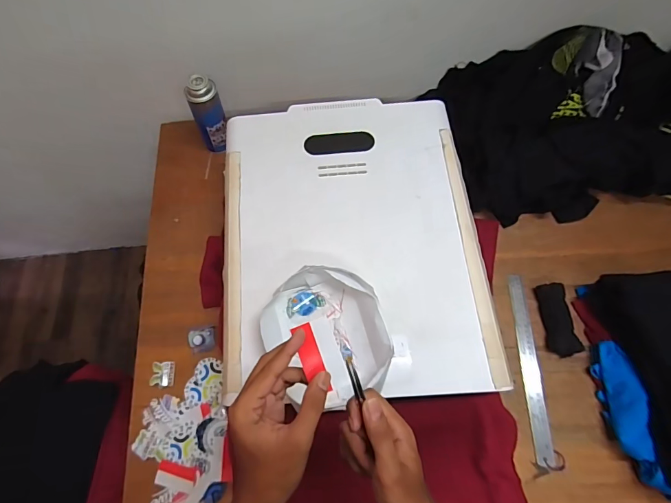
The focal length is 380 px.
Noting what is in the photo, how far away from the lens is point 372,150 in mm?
676

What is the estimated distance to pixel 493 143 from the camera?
77.0 centimetres

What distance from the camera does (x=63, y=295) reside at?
1489 mm

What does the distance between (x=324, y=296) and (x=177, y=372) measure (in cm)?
32.7

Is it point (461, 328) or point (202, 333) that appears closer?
point (461, 328)

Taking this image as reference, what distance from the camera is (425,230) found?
634mm

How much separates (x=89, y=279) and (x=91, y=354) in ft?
1.024

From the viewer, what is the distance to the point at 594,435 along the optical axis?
684 millimetres

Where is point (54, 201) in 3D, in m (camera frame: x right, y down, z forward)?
(-1.176, -0.209, 1.488)

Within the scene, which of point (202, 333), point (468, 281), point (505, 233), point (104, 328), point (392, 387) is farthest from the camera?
point (104, 328)

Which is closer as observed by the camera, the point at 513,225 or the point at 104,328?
the point at 513,225

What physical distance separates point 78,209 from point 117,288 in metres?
0.379

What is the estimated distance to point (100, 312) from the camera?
1.490 meters

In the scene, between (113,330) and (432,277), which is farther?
(113,330)

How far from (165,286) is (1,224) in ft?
4.187

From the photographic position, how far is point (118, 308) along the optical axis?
4.981 ft

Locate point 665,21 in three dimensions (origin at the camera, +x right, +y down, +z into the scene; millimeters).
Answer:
(826, -583, 1066)

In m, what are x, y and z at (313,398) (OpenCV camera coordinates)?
(-0.021, 0.134, 0.351)

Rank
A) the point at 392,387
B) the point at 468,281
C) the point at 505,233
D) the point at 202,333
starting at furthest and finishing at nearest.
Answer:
1. the point at 505,233
2. the point at 202,333
3. the point at 468,281
4. the point at 392,387

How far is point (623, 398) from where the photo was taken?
2.197ft

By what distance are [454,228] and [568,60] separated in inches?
18.02

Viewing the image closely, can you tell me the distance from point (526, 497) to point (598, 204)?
57.0cm

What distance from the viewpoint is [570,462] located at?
26.10 inches
